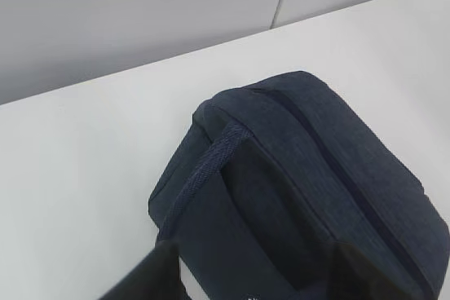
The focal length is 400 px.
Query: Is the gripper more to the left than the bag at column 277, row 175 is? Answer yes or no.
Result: yes
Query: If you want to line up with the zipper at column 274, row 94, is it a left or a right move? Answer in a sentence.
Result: The zipper at column 274, row 94 is positioned to the gripper's right.
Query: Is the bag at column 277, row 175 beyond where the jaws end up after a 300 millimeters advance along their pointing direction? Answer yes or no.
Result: no
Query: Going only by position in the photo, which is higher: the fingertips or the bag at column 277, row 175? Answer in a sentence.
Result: The bag at column 277, row 175 is higher in the photo.
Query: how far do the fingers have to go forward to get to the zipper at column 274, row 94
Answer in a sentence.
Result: The along-axis distance from the fingertips to the zipper at column 274, row 94 works out to 19 centimeters.
